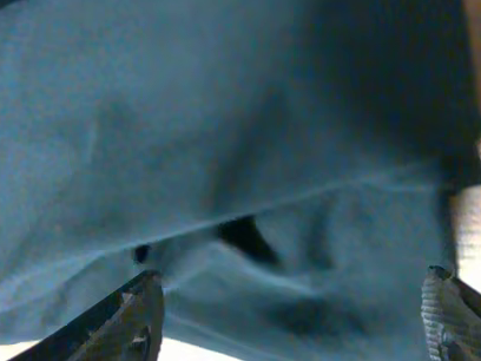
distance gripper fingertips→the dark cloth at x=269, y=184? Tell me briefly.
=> 63 mm away.
